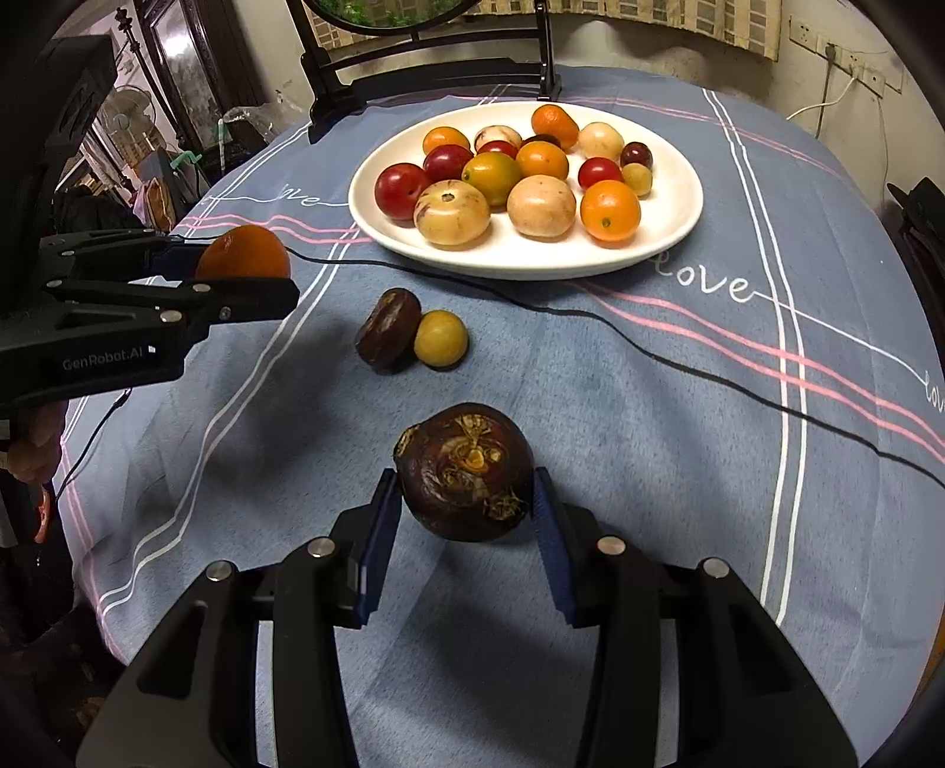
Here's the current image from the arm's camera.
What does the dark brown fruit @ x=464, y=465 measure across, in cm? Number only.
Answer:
4.3
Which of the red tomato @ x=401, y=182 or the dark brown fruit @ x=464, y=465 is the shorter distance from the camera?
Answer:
dark brown fruit
